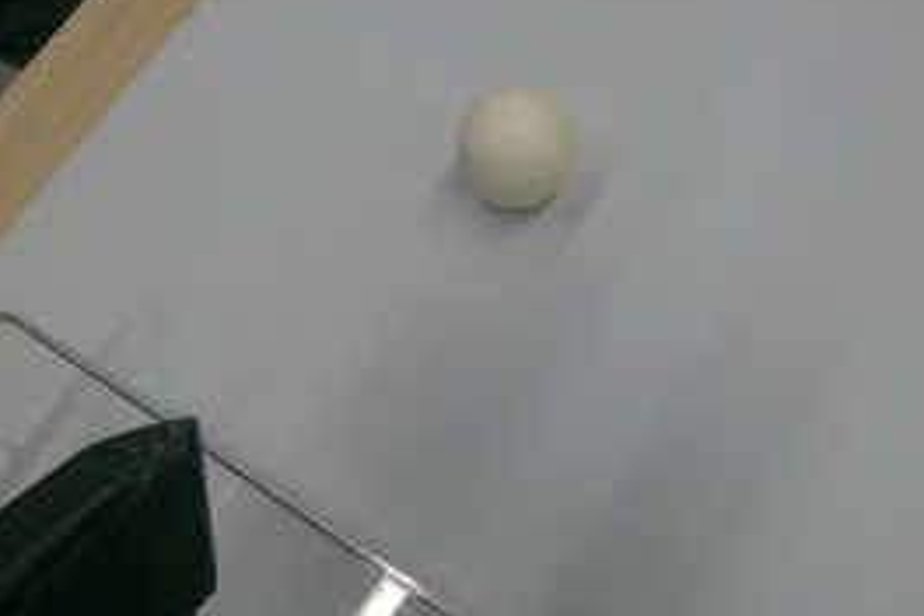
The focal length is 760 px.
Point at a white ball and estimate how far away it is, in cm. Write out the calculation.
Pixel: (516, 138)
Opposite edges: (518, 89), (518, 208)
Size in pixels = 208 - 89 = 119 px
True size: about 3.8 cm
Depth = focal length * true size / size in pixels = 760 * 3.8 / 119 = 24.3 cm
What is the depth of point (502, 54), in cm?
30.6
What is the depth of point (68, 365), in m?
0.299
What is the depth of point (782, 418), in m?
0.235
